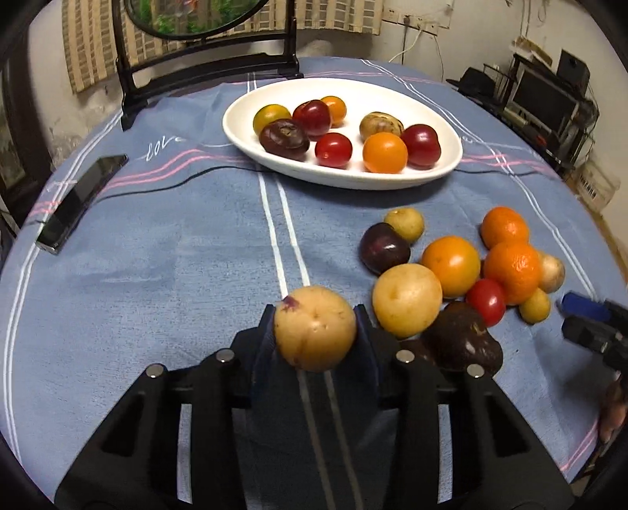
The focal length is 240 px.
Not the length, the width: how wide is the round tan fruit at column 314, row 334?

approximately 1.5 in

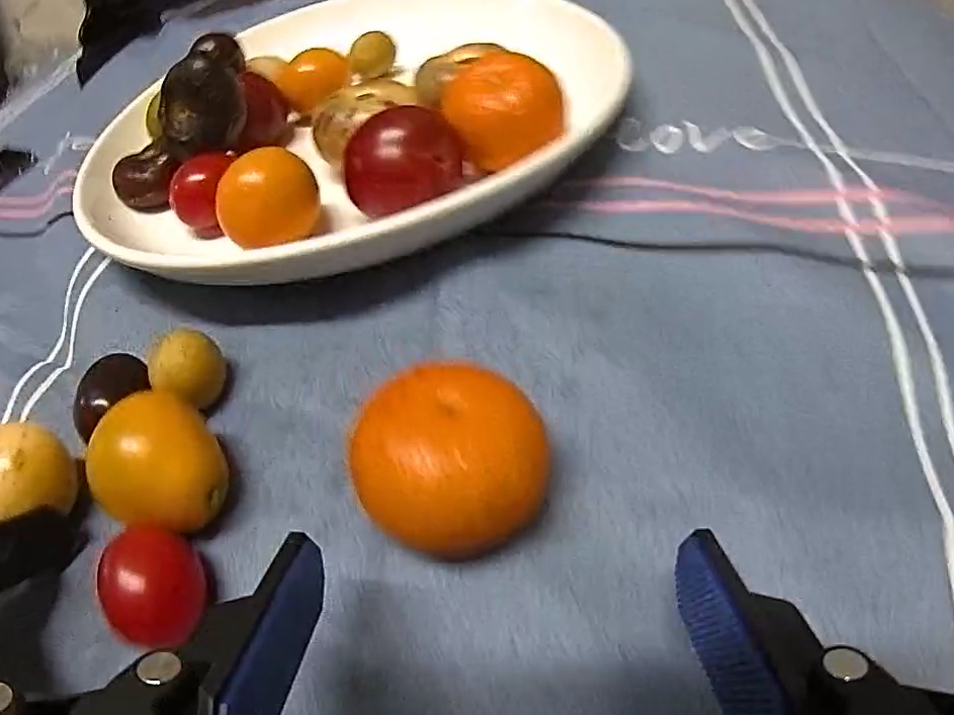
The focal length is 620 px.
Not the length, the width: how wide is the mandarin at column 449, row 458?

approximately 1.7 in

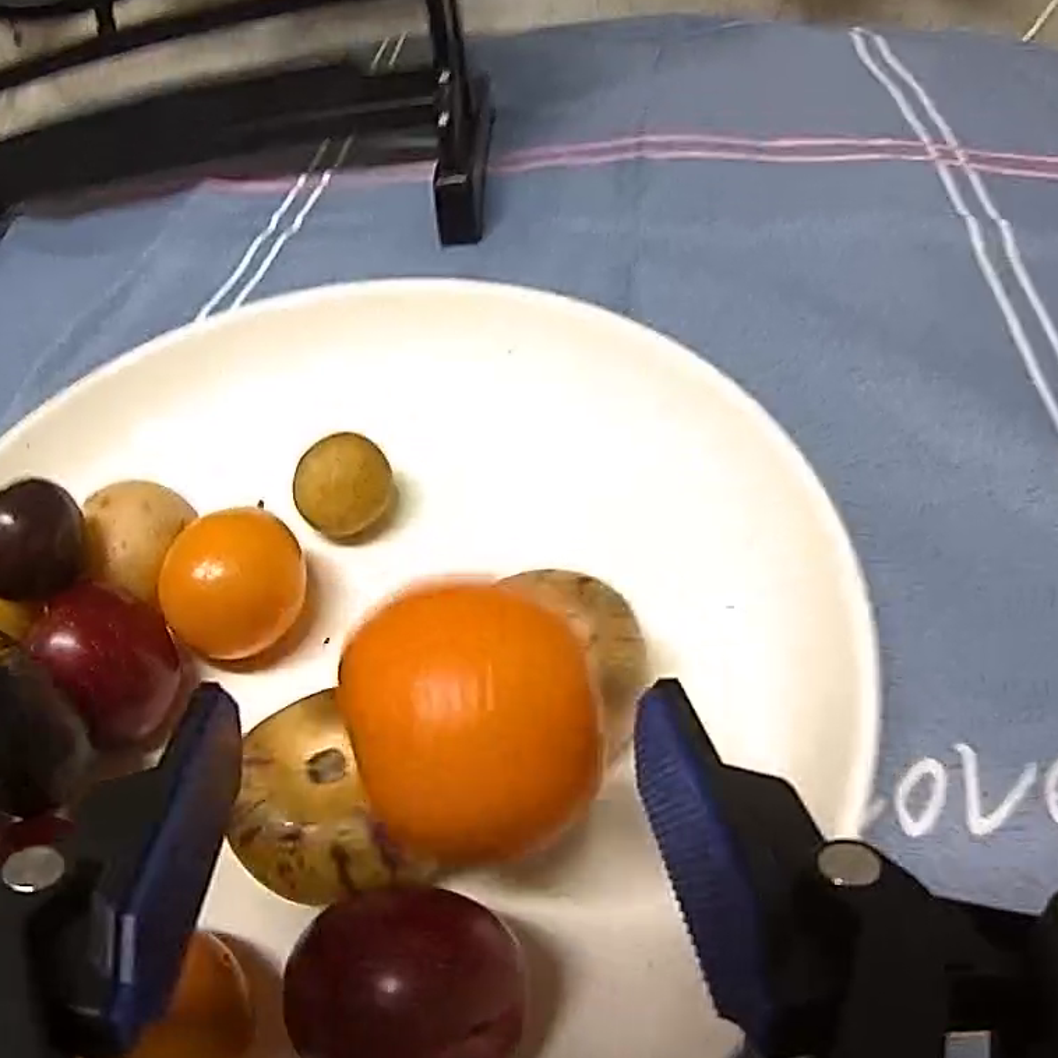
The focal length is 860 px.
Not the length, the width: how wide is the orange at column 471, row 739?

approximately 1.6 in

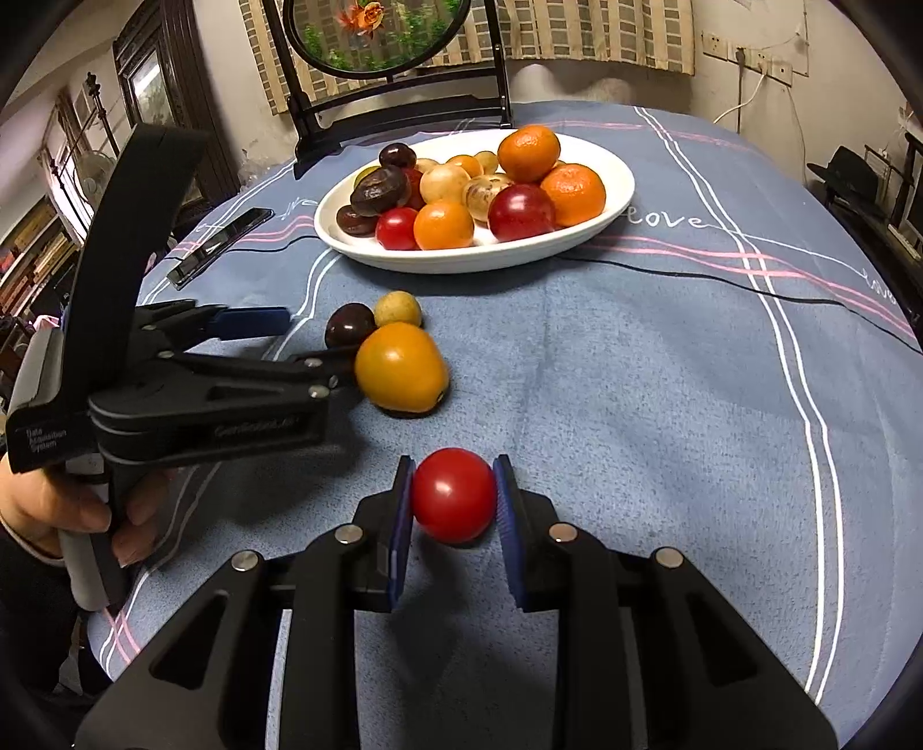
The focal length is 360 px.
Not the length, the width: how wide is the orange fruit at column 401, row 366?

approximately 1.4 in

